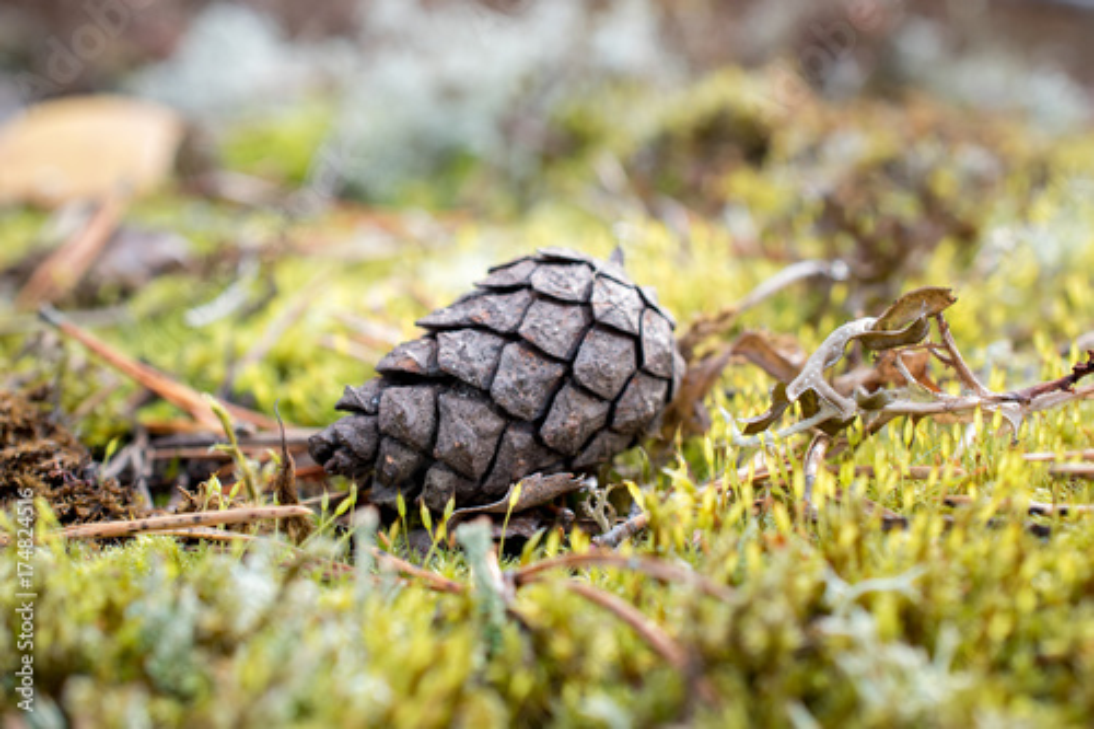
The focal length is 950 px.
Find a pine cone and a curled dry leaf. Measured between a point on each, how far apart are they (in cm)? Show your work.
Pine cone: pixel (508, 386), depth ≈ 10.3 cm
Curled dry leaf: pixel (526, 495), depth ≈ 10.0 cm
Difference in the image plane ≈ 1.2 cm
Depth difference = 10.3 - 10.0 = 0.3 cm
Distance = √(difference in the image plane² + depth difference²) = √(1.2² + 0.3²) = 1.2 cm
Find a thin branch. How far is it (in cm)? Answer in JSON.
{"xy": [182, 522], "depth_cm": 9.7}
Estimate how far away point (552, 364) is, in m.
0.105
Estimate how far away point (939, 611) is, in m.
0.078
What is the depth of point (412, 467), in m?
0.104
